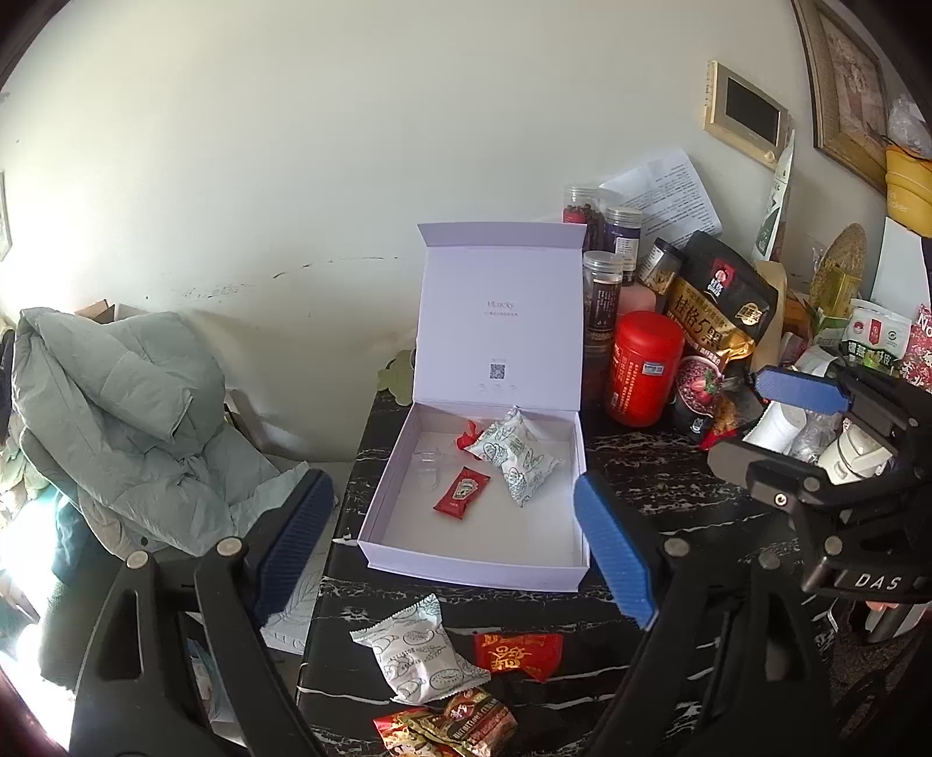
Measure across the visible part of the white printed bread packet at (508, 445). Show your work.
Real size ≈ 9.5 cm
Endpoints: (489, 426), (543, 482)
Size in the image = √((543 − 489)² + (482 − 426)²) = 78 px
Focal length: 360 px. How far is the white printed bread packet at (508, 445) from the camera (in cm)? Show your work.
Distance = focal length × real size / size in the image = 360 × 9.5 / 78 = 43.8 cm
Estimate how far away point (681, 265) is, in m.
0.473
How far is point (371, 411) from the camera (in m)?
0.568
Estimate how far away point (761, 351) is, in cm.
41.0
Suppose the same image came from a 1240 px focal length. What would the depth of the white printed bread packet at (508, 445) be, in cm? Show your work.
Distance = focal length × real size / size in the image = 1240 × 9.5 / 78 = 151.0 cm
